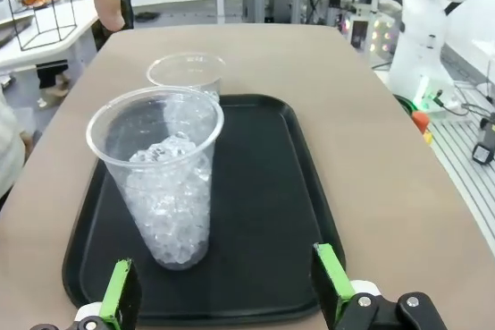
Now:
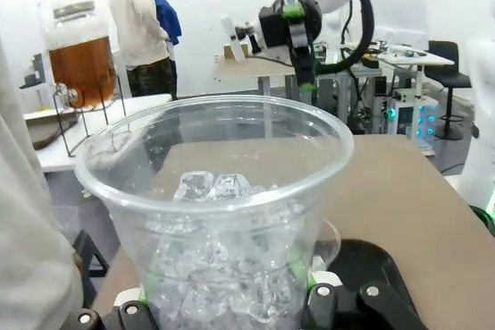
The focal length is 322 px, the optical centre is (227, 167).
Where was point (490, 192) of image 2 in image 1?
[417, 85]
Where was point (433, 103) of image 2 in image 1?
[390, 21]
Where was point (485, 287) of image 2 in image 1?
[387, 146]
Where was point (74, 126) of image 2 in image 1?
[28, 27]
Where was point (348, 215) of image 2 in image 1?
[263, 80]
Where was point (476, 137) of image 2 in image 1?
[403, 31]
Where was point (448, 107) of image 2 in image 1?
hidden
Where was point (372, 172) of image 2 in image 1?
[294, 51]
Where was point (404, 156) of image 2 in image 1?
[329, 43]
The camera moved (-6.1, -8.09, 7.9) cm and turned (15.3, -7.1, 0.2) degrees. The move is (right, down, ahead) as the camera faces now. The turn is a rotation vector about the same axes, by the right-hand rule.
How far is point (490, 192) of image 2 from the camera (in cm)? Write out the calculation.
Match in image 1: (417, 85)
Lens distortion: too large to triangulate
Depth ≈ 55.6 cm
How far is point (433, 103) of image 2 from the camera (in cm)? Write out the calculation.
Match in image 1: (390, 21)
Lens distortion: too large to triangulate
Depth ≈ 229.0 cm
